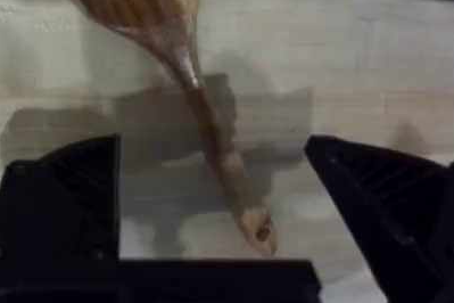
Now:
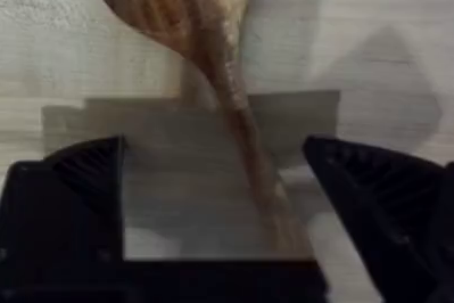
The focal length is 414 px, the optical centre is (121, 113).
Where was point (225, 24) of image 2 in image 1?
[184, 18]
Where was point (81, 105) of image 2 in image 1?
[60, 103]
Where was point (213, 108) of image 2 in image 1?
[177, 95]
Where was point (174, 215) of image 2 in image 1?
[151, 200]
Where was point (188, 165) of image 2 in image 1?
[159, 150]
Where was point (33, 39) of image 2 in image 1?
[13, 42]
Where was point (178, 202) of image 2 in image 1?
[153, 186]
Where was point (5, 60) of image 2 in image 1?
out of view
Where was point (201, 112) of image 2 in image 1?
[167, 99]
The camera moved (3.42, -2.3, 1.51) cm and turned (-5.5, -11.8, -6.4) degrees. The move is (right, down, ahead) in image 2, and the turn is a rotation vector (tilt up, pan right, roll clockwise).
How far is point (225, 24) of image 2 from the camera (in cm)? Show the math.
Same point in image 1: (184, 18)
Lens distortion: small
Without the rotation = (184, 18) rotated by (5.5, 11.8, 6.4) degrees = (292, -19)
Disparity in x = 292 - 225 = 67 px
Pixels from centre = 292 - 121 = 171 px
Depth = (focal length × move right - pixels from centre × move ahead) / disparity = (414 × 3.42 - 171 × 1.51) / 67 = (1415.88 - 258.21) / 67 = 1157.67 / 67 = 17.3 cm
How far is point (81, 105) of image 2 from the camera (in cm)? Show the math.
Same point in image 1: (60, 103)
Lens distortion: small
Without the rotation = (60, 103) rotated by (5.5, 11.8, 6.4) degrees = (149, 61)
Disparity in x = 149 - 81 = 68 px
Pixels from centre = 149 - 121 = 28 px
Depth = (focal length × move right - pixels from centre × move ahead) / disparity = (414 × 3.42 - 28 × 1.51) / 68 = (1415.88 - 42.28) / 68 = 1373.6 / 68 = 20.2 cm
